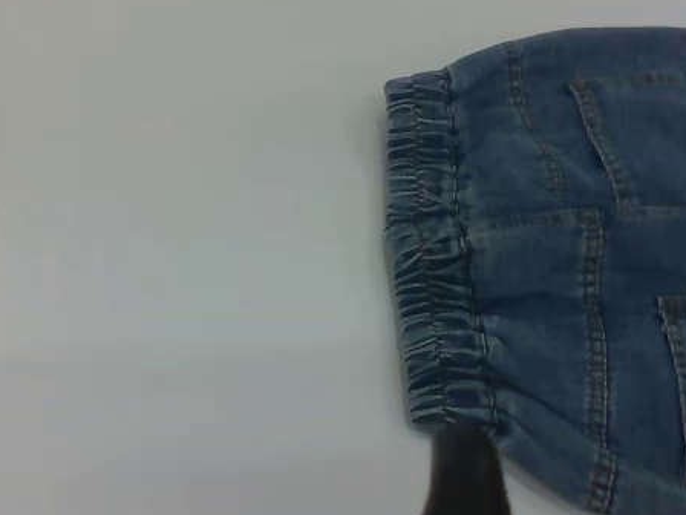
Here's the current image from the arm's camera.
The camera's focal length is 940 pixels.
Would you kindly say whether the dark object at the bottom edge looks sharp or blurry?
It looks blurry.
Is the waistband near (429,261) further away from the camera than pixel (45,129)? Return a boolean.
False
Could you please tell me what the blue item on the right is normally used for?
It is a garment, normally worn as clothing.
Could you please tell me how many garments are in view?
There is one garment in view.
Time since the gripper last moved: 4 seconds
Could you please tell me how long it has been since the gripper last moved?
4 seconds
